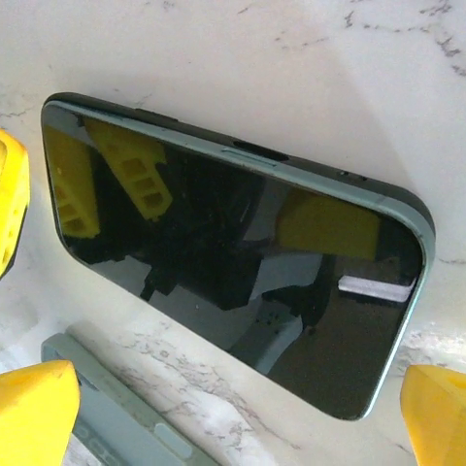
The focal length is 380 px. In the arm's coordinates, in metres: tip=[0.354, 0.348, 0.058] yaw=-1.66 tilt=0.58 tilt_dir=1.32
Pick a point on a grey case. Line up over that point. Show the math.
Grey case: pixel (121, 432)
Spot straight below the gripper: (294, 325)
Gap right in the picture ~ -0.109 m
Gap up in the picture ~ -0.117 m
Picture right, in the arm's axes = (cos(yaw), sin(yaw)) = (cos(-1.66), sin(-1.66)) = (-0.089, -0.996)
Picture up, in the arm's axes = (-sin(yaw), cos(yaw)) = (0.996, -0.089)
Move = gap right * picture right + gap up * picture up = -0.109 * (-0.089, -0.996) + (-0.117) * (0.996, -0.089) = (-0.107, 0.119) m
Goal = tip + move = (0.354, 0.348) + (-0.107, 0.119) = (0.247, 0.467) m
Distance to move = sqrt((-0.107)**2 + 0.119**2) = 0.160 m
Lined up to begin with (within 0.02 m)? 0.160 >= 0.02, so no
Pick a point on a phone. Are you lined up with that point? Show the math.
Phone: pixel (238, 282)
Spot straight below the gripper: (294, 325)
Gap right in the picture ~ -0.020 m
Gap up in the picture ~ 0.010 m
Picture right, in the arm's axes = (cos(yaw), sin(yaw)) = (cos(-1.66), sin(-1.66)) = (-0.089, -0.996)
Picture up, in the arm's axes = (-sin(yaw), cos(yaw)) = (0.996, -0.089)
Move = gap right * picture right + gap up * picture up = -0.020 * (-0.089, -0.996) + 0.010 * (0.996, -0.089) = (0.012, 0.019) m
Goal = tip + move = (0.354, 0.348) + (0.012, 0.019) = (0.366, 0.367) m
Distance to move = sqrt(0.012**2 + 0.019**2) = 0.022 m
Lined up (within 0.02 m)? 0.022 >= 0.02, so no
